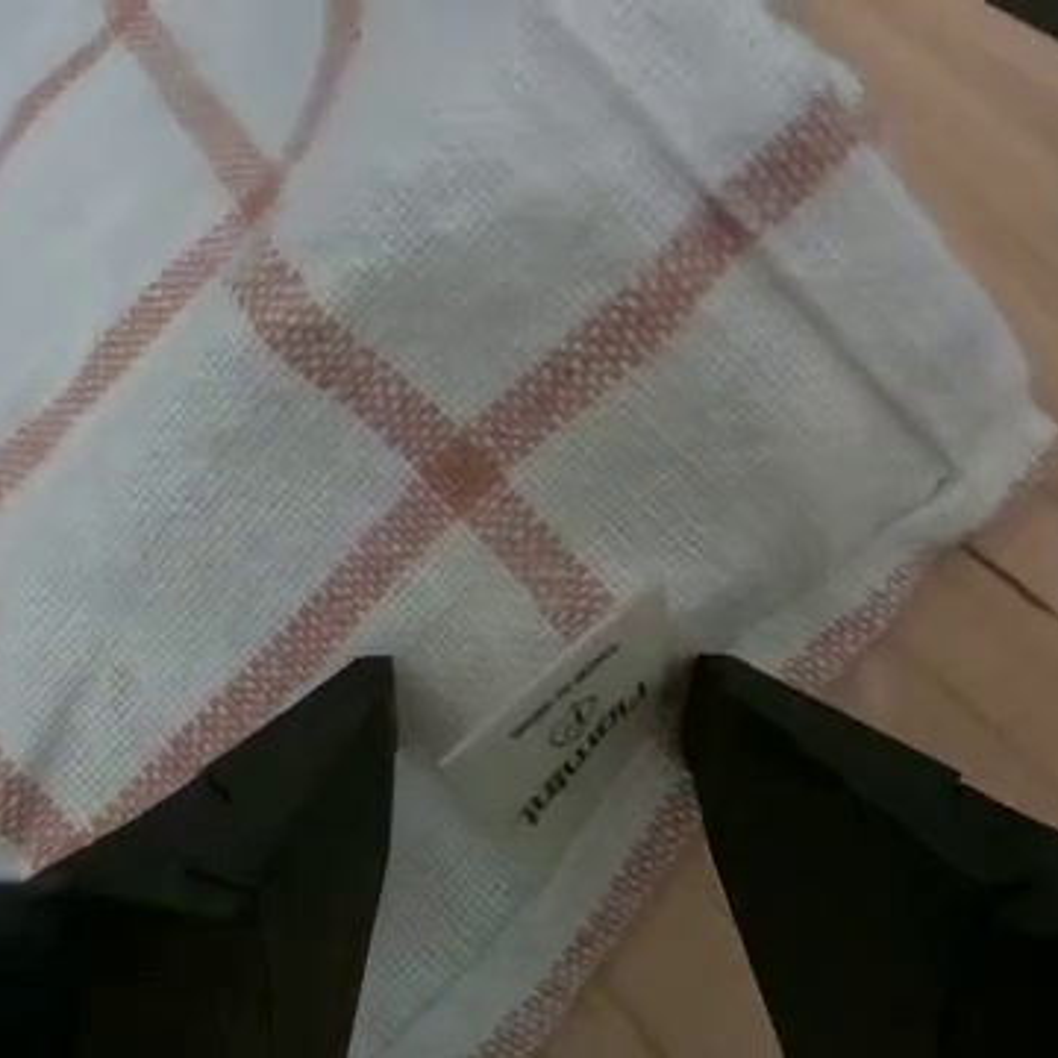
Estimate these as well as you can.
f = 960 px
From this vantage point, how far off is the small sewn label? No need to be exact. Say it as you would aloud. one hundred six millimetres
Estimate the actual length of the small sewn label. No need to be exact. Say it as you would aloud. twenty-nine millimetres
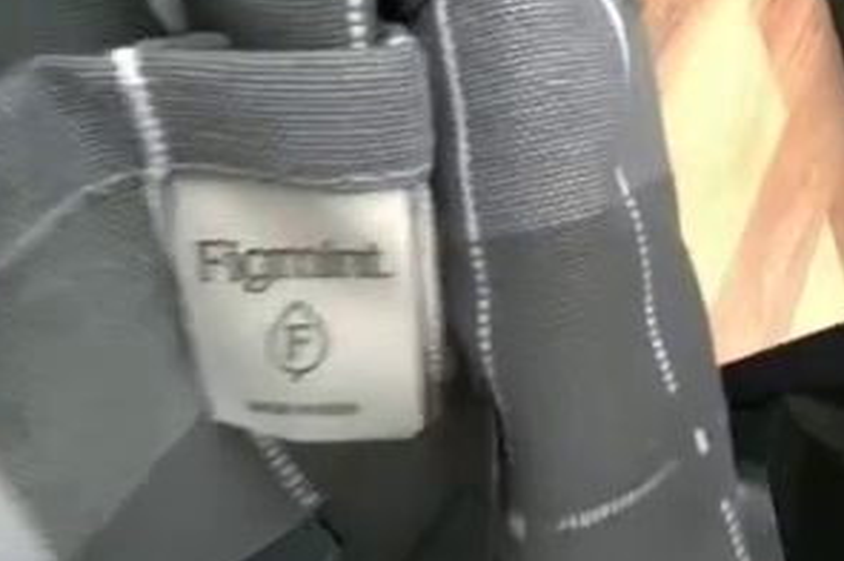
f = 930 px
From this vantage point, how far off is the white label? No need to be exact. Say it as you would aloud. ninety-five millimetres
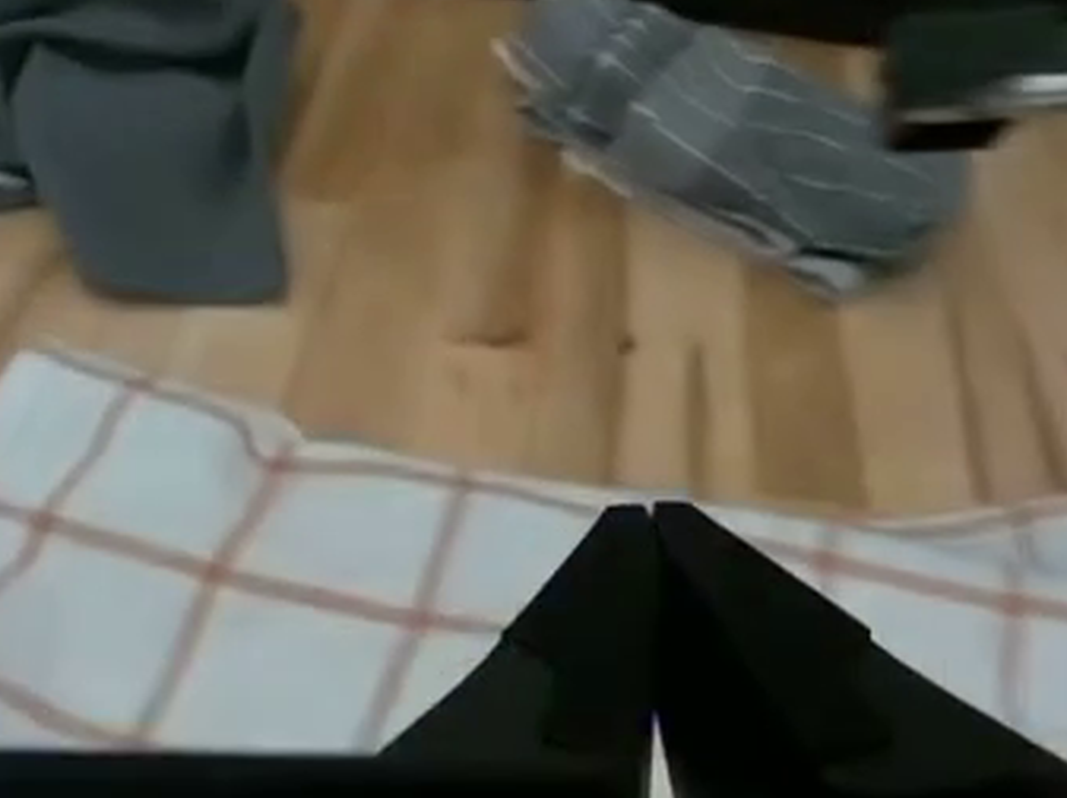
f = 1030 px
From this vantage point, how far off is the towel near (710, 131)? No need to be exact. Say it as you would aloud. four hundred sixty-two millimetres
